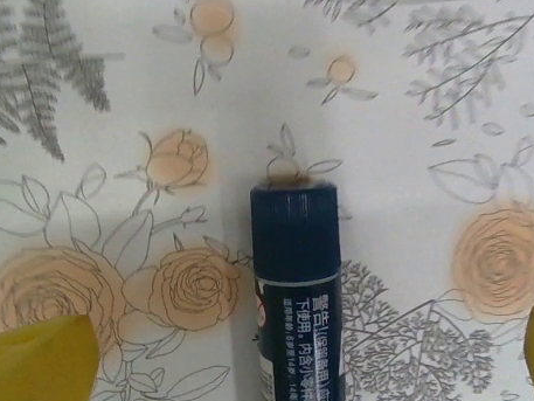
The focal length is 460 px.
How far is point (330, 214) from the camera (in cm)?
13.1
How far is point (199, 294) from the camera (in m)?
0.141
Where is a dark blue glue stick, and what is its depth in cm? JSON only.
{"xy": [292, 215], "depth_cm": 12.6}
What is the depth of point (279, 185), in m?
0.143
